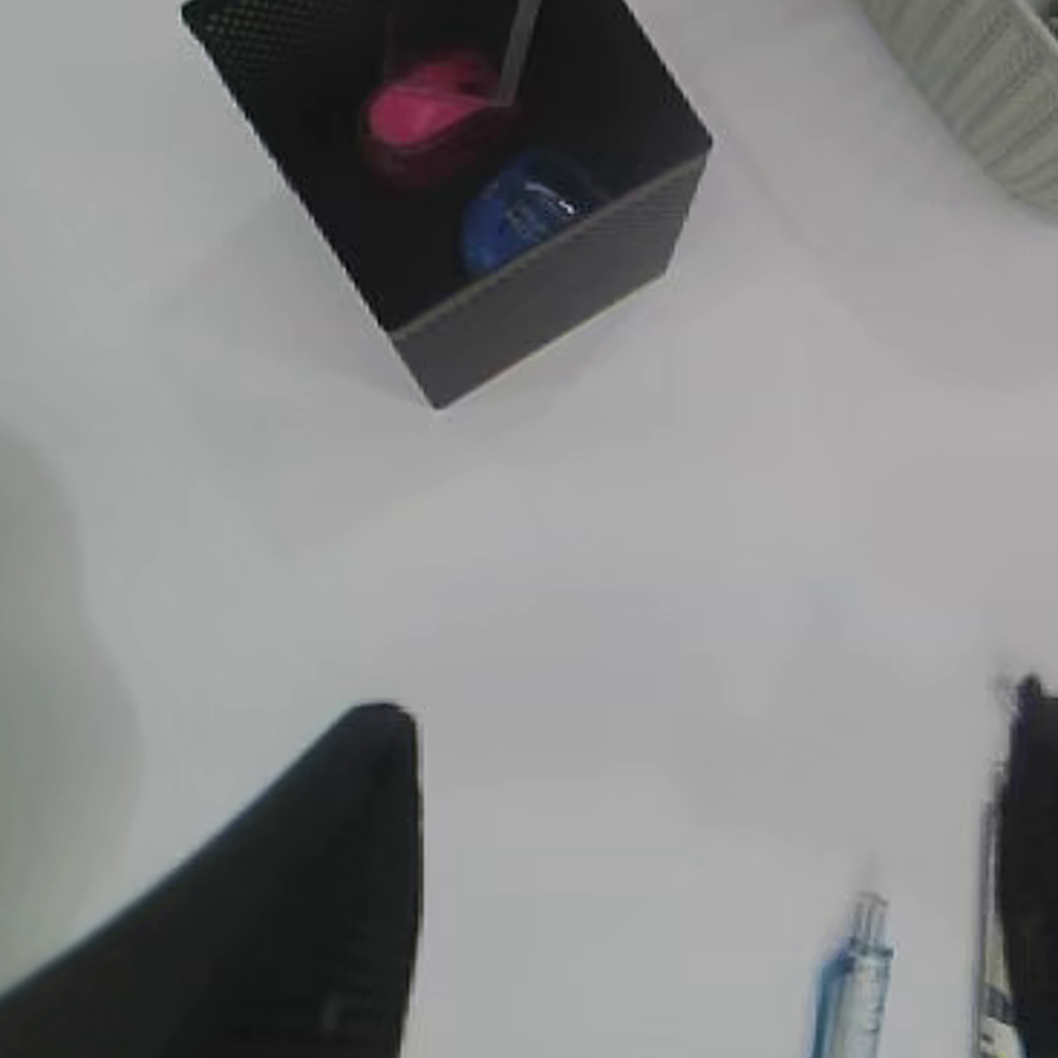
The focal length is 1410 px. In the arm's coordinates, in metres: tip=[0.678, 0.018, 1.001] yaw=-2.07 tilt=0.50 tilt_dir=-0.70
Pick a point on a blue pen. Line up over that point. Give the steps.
Blue pen: at (851, 993)
Spot straight below the gripper: (594, 664)
Gap right in the image ≈ 0.065 m
Gap up in the image ≈ -0.079 m
Image right, in the arm's axes = (cos(yaw), sin(yaw)) = (cos(-2.07), sin(-2.07)) = (-0.479, -0.878)
Image up, in the arm's axes = (-sin(yaw), cos(yaw)) = (0.878, -0.479)
Move = gap right * image right + gap up * image up = 0.065 * (-0.479, -0.878) + (-0.079) * (0.878, -0.479) = (-0.100, -0.019) m
New position = tip + move = (0.678, 0.018) + (-0.100, -0.019) = (0.578, -0.001) m
Distance to move = sqrt((-0.100)^2 + (-0.019)^2) = 0.102 m
Lined up already (within 0.02 m)? 0.102 >= 0.02, so no
